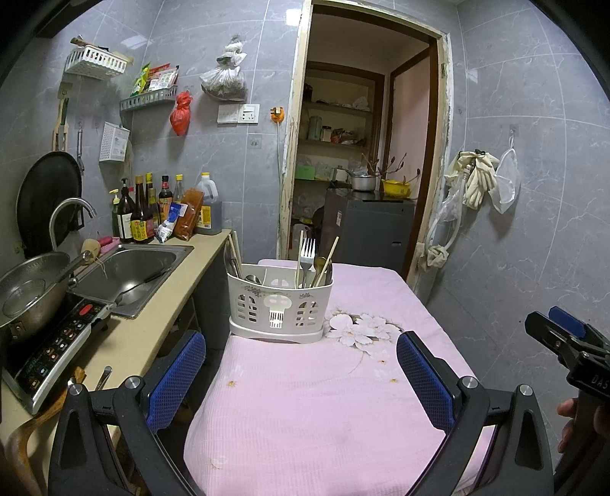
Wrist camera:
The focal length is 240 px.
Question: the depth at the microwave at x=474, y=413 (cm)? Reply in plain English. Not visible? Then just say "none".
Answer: none

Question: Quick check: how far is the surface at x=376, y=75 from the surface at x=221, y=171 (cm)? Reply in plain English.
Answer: Just about 194.4 centimeters.

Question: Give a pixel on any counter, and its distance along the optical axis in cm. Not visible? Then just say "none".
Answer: x=153, y=324, 40.9 centimeters

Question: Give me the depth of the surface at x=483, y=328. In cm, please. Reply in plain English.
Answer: I'd estimate 74.2 centimeters.

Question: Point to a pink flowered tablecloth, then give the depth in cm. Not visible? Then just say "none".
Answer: x=324, y=400, 31.8 centimeters

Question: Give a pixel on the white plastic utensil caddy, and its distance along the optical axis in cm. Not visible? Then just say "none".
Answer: x=280, y=306, 39.8 centimeters

